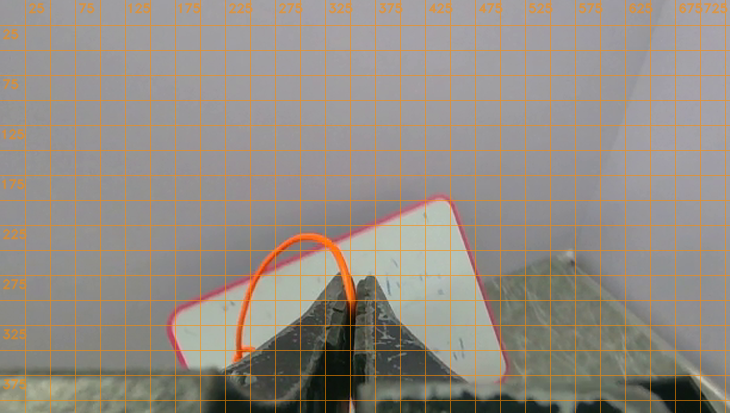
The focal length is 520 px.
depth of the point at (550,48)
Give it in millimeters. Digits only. 733
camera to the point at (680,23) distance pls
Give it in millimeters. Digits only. 773
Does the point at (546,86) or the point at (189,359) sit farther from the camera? point at (546,86)
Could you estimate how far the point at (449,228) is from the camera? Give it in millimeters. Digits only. 746
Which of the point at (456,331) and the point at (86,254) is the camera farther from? point at (456,331)
